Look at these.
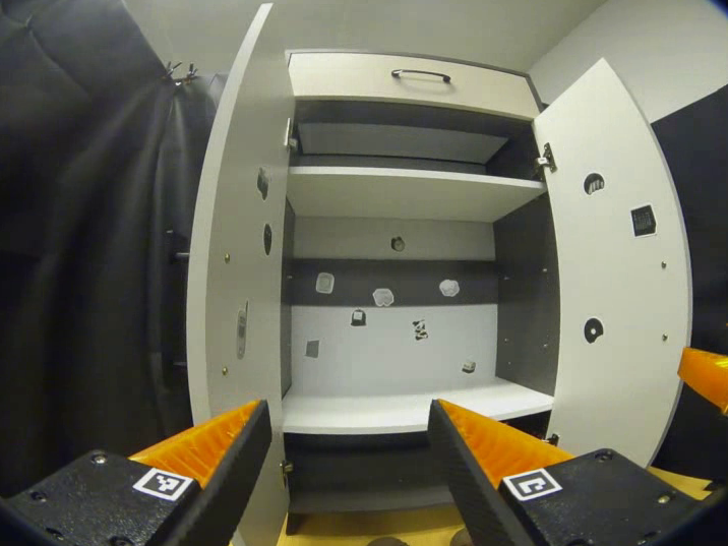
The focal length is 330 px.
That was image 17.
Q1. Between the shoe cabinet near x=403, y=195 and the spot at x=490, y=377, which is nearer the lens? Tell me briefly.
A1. The shoe cabinet near x=403, y=195, I think.

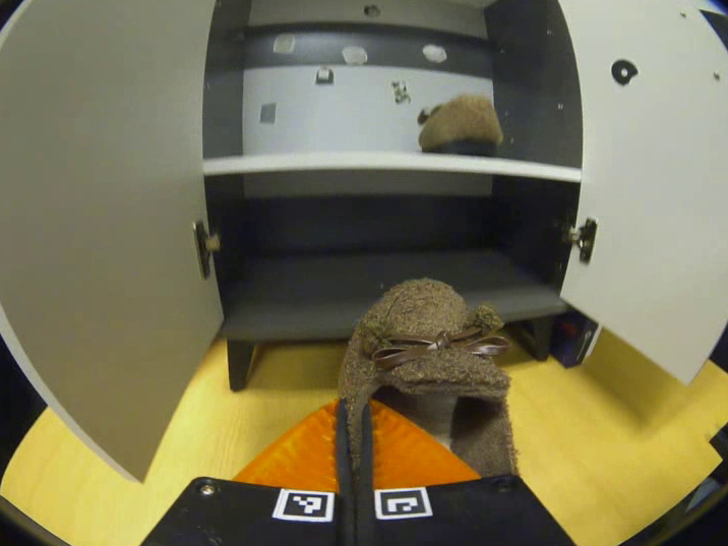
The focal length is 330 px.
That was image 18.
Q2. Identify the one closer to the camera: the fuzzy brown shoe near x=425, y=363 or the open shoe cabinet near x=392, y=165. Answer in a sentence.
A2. The fuzzy brown shoe is closer.

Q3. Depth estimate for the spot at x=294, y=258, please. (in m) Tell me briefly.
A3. 0.540 meters from the camera.

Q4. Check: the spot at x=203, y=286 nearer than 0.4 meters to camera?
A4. Yes

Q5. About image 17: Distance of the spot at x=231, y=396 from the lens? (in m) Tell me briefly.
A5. Close to 0.229 meters.

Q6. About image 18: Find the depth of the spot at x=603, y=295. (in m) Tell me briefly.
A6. Roughly 0.319 meters.

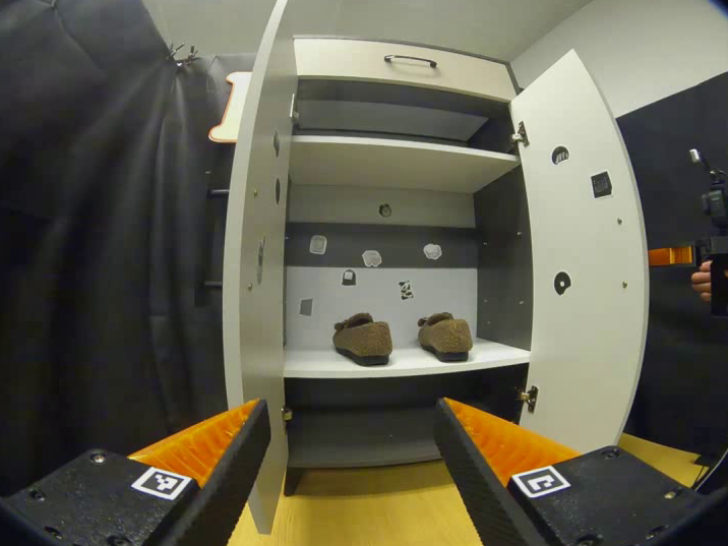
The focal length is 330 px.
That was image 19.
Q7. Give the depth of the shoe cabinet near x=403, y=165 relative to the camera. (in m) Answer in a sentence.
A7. That's 0.658 meters.

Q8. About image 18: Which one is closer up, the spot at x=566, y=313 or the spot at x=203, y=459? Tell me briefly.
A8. The spot at x=203, y=459, it seems.

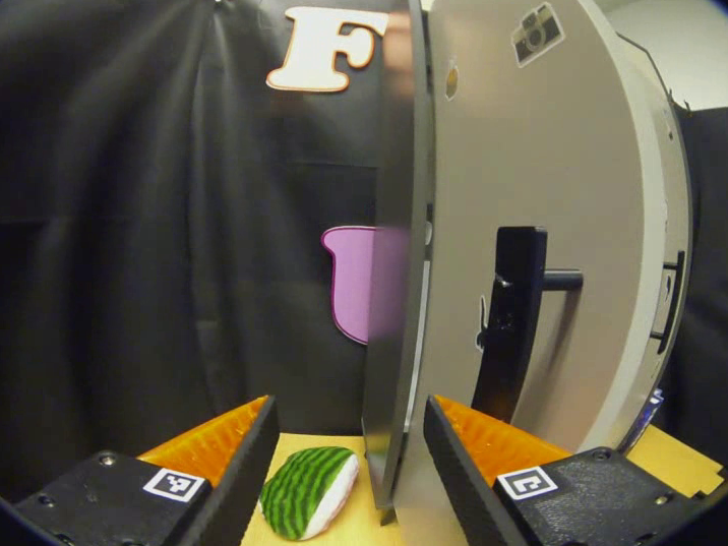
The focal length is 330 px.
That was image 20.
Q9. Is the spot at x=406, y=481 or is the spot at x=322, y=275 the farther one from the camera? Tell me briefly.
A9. The spot at x=322, y=275, by depth.

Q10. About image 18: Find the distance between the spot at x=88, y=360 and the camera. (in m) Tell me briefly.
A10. Roughly 0.112 meters.

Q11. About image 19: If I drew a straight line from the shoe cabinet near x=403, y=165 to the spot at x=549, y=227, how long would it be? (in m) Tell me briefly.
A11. Around 0.336 meters, point to point.

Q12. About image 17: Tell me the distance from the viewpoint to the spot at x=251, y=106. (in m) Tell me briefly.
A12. 0.259 meters or so.

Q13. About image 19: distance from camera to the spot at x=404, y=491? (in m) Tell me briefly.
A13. Depth: 0.498 meters.

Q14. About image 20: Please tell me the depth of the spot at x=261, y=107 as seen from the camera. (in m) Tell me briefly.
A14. Close to 0.605 meters.

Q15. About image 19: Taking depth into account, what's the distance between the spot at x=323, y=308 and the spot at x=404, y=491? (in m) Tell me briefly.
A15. 0.514 meters

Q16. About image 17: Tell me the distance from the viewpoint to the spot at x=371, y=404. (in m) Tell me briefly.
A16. 0.569 meters or so.

